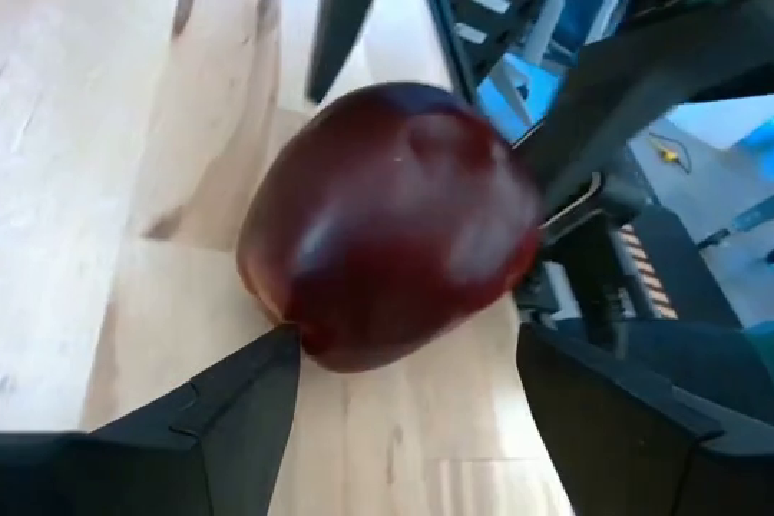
Prompt: Looking at the dark red round apple, how wide is it?
Response: 6.8 cm

